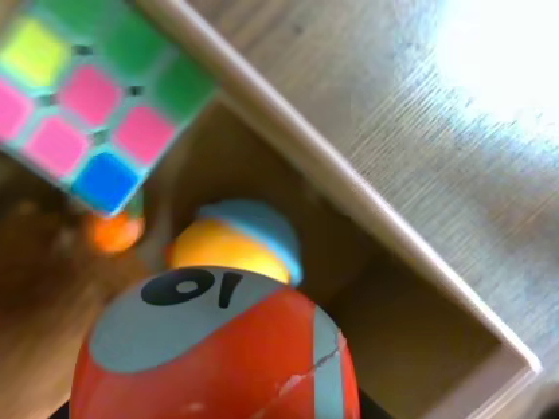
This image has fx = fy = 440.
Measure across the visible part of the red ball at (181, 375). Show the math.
True size ≈ 4.6 cm
Edge pixels: (74, 375), (354, 375)
Size in pixels = 354 − 74 = 280 px
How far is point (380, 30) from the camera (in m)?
0.192
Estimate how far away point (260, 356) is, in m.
0.067
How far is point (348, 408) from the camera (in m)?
0.068
